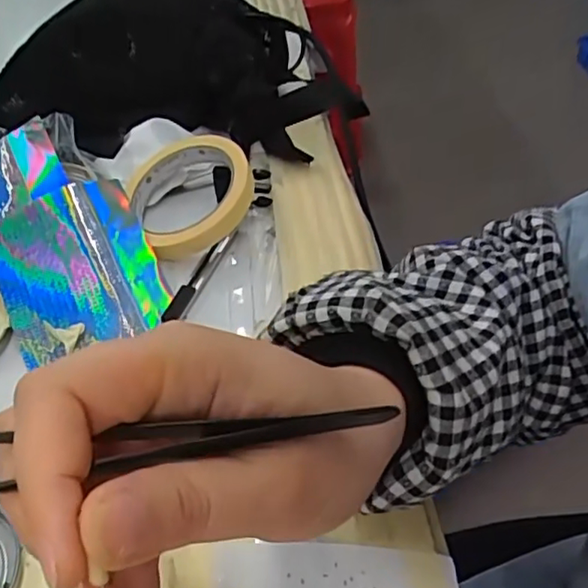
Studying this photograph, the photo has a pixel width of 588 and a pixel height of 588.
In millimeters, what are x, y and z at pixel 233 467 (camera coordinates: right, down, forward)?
(-15, 42, 144)

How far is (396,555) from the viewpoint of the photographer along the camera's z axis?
268 mm

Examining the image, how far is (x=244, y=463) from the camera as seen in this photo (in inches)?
5.74

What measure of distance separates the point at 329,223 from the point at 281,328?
22.0 centimetres

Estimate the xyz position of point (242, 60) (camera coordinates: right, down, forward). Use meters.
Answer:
(-0.048, -0.197, 0.543)

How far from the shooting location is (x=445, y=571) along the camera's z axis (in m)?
0.266

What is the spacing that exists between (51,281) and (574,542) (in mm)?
402

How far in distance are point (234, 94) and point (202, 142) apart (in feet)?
0.234

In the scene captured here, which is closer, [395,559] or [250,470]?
[250,470]

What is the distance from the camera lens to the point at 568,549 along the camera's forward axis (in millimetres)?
443

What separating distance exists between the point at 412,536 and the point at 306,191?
0.283 m

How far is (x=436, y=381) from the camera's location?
0.219 metres

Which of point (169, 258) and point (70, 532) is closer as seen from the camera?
point (70, 532)

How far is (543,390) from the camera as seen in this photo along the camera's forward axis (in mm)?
324

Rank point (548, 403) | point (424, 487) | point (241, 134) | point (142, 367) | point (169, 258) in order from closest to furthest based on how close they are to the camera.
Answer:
point (142, 367) → point (424, 487) → point (548, 403) → point (169, 258) → point (241, 134)

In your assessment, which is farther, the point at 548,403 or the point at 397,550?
the point at 548,403

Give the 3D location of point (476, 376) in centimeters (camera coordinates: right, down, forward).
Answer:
(6.6, 3.2, 23.7)

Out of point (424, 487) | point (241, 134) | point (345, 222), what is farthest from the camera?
point (241, 134)

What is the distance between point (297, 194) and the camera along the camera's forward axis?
0.479m

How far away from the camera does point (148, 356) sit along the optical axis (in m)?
0.142

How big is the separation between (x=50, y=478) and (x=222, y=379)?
51 mm

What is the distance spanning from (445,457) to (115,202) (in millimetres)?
287

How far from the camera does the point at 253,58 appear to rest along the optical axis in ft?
1.794
